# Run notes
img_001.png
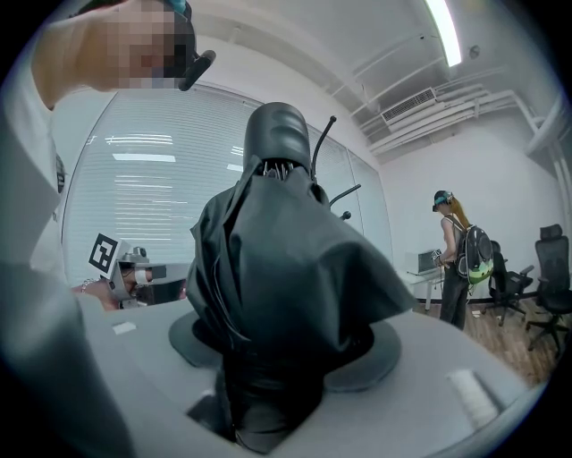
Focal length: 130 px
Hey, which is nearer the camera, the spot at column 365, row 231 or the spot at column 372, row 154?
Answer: The spot at column 365, row 231
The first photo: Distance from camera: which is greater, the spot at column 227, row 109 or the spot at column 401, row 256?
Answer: The spot at column 401, row 256
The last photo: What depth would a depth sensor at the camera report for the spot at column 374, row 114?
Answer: About 6.0 feet
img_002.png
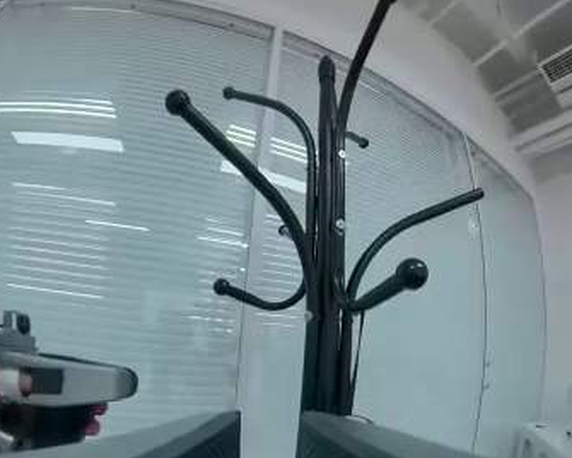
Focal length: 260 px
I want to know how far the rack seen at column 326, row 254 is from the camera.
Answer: About 0.9 feet
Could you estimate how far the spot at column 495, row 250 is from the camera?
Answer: About 3.7 feet
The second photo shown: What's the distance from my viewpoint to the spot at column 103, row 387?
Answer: About 0.5 feet
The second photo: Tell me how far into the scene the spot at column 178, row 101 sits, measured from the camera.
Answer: About 0.7 feet
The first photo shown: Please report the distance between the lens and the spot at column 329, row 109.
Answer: About 5.0 feet
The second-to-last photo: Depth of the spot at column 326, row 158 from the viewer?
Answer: About 4.0 feet
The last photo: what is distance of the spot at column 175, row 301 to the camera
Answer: About 1.7 feet
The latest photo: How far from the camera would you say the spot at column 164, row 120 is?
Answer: About 2.3 feet
